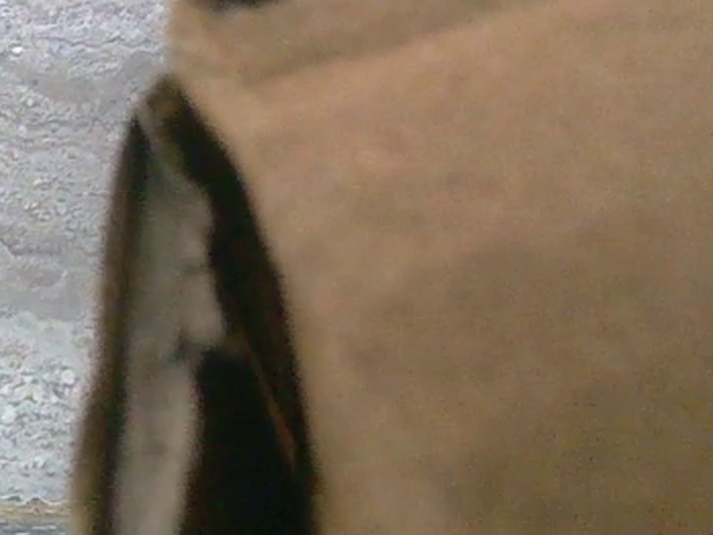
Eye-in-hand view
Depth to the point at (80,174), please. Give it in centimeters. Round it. Roughly 19 cm.
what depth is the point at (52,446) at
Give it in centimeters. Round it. Roughly 18 cm.
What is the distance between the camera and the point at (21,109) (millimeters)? Roughly 191 mm.
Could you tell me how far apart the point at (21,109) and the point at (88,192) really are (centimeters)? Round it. Roughly 3 cm.
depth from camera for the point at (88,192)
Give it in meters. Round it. Roughly 0.19 m.
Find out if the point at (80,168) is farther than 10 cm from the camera Yes.
